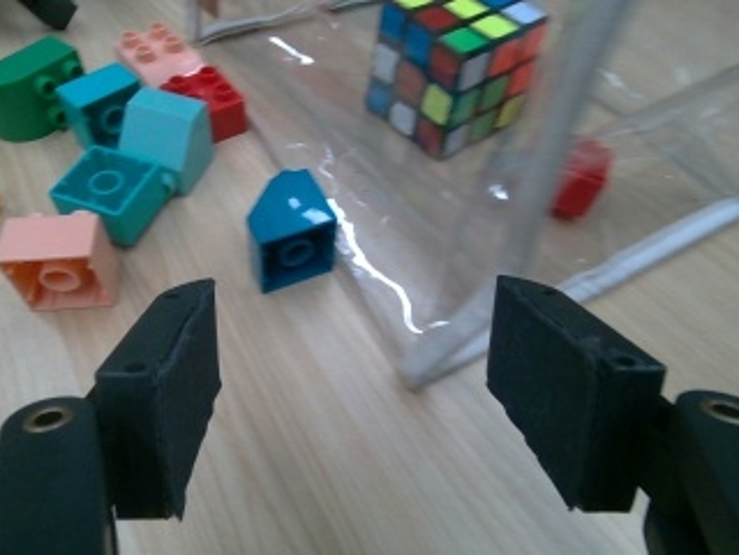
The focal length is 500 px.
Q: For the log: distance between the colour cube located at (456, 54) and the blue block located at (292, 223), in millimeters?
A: approx. 102 millimeters
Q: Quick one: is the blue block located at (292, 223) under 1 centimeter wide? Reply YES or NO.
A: NO
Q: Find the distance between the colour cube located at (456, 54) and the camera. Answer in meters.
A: approx. 0.206 meters
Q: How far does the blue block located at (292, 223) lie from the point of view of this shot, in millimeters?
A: approx. 180 millimeters
